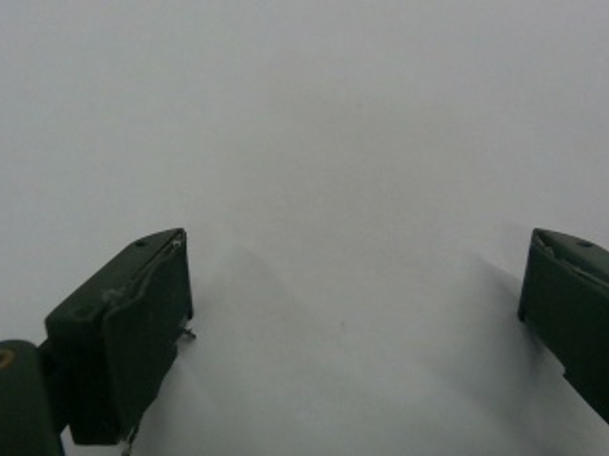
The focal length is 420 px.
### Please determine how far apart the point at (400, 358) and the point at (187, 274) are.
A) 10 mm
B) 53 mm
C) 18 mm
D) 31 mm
B

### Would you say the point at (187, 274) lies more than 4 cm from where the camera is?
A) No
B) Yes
B

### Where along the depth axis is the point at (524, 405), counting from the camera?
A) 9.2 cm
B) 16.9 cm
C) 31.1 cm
A

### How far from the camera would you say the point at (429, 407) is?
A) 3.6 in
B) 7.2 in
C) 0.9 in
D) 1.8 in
A

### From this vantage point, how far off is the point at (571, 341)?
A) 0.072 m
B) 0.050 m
A

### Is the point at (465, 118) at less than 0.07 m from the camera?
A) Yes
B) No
B

